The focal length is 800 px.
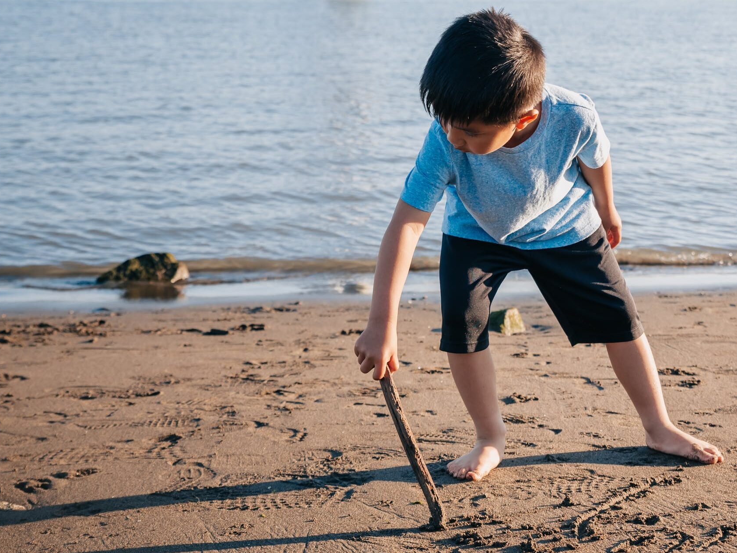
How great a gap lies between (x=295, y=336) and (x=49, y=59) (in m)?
20.5

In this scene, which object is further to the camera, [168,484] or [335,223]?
[335,223]

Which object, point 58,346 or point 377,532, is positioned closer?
point 377,532

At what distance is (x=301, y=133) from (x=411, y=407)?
34.8 feet

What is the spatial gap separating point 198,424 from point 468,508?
1301 millimetres

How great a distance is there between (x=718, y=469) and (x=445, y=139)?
1520mm

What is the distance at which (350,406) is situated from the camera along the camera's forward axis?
138 inches

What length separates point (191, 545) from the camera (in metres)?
2.42

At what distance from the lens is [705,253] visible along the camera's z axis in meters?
7.28

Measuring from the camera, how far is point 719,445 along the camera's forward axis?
2.99 meters

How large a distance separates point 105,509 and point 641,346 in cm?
191

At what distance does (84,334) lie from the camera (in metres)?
5.04

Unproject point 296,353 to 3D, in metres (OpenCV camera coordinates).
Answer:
(-0.40, 0.42, 4.39)

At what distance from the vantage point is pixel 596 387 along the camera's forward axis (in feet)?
11.9

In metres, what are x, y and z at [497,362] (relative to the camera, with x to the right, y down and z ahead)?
(0.65, 0.43, 4.03)

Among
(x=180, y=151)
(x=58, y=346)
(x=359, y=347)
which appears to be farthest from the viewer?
(x=180, y=151)

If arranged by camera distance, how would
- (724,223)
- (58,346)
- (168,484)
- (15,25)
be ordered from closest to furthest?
(168,484)
(58,346)
(724,223)
(15,25)

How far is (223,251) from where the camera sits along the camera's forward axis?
7.73 metres

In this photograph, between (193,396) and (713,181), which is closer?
(193,396)

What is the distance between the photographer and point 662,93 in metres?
16.7

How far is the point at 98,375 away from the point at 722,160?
949 centimetres

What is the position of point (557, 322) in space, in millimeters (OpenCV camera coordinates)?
(1168, 286, 4921)

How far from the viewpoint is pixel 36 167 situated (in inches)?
434
